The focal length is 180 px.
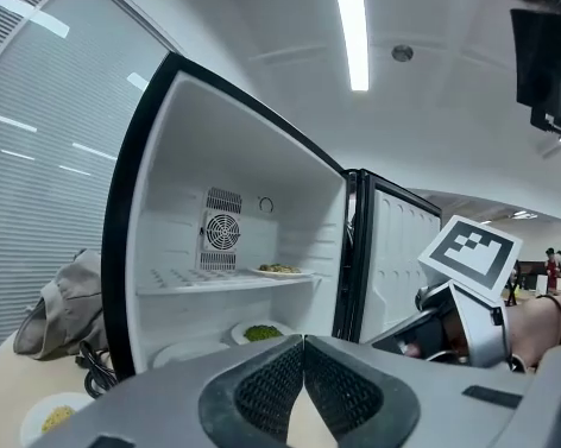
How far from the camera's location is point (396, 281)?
15.71 inches

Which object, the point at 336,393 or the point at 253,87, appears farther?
the point at 253,87

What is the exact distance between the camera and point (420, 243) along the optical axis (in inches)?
17.58

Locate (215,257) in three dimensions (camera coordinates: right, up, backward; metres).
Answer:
(-0.150, -0.075, -0.401)

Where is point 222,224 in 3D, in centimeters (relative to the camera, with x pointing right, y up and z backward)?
(-13.2, 0.1, -40.8)

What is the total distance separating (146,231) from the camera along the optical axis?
1.009 ft

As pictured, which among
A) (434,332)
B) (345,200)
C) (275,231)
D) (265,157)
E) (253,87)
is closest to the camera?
(434,332)

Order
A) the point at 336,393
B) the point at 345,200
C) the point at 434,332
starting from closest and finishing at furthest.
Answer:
the point at 336,393 → the point at 434,332 → the point at 345,200

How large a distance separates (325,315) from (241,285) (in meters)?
0.23

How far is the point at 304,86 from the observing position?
2.50m

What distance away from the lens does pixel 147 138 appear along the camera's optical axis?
14.6cm

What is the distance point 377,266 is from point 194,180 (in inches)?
18.02

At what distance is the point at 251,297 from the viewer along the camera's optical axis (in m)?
0.46

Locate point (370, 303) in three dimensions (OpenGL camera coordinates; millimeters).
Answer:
(202, -179, -350)

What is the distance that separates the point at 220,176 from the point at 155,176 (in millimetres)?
141

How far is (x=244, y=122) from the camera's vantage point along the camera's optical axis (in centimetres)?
24.2

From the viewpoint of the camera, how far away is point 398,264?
0.41 metres

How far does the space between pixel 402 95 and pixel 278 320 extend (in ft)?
11.40

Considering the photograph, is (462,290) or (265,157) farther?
(265,157)

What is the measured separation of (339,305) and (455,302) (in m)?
0.33

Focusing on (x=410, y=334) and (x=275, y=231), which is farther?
(x=275, y=231)

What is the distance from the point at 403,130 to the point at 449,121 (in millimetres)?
843

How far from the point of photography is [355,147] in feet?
8.58
